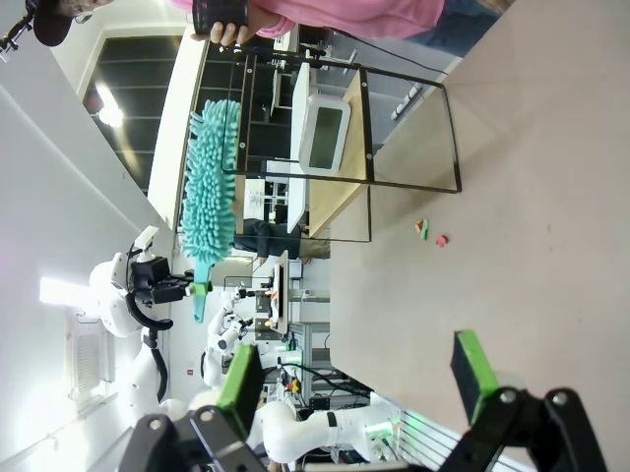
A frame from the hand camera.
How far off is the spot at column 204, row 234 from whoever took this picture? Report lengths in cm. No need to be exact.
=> approximately 55 cm
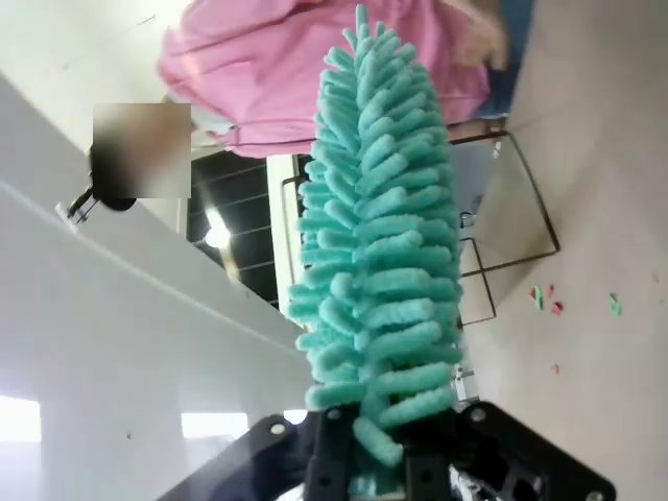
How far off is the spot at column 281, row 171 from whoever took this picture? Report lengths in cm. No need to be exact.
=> approximately 669 cm
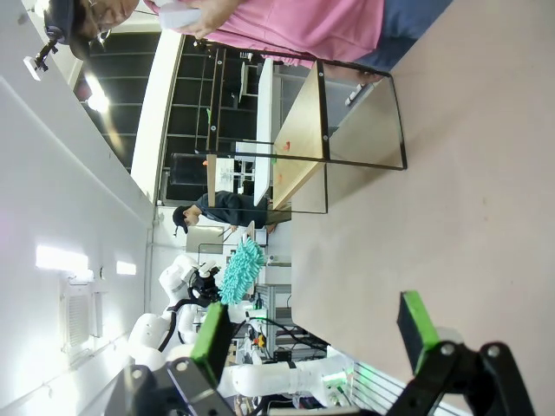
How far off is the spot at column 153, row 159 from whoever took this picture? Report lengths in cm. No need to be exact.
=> approximately 537 cm
